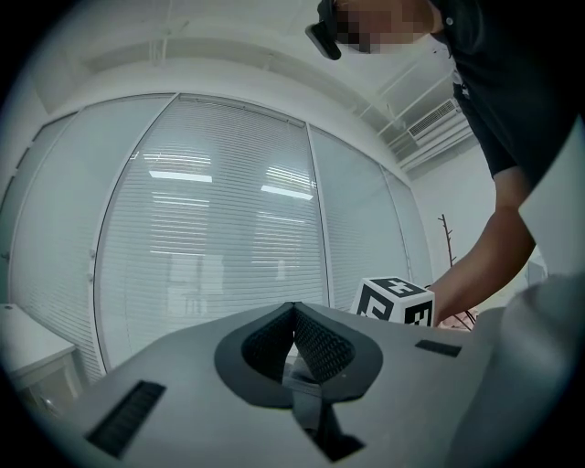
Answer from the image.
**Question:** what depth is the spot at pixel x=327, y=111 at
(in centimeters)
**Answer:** 134.8 centimeters.

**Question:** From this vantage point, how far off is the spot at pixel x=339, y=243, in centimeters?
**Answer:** 80.1 centimeters.

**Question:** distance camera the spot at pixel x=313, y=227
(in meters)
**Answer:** 0.756 meters.

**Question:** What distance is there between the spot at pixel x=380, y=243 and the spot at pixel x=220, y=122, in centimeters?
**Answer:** 145.2 centimeters.

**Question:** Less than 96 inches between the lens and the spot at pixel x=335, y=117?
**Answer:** Yes.

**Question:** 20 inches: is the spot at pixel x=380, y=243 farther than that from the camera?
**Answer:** Yes.

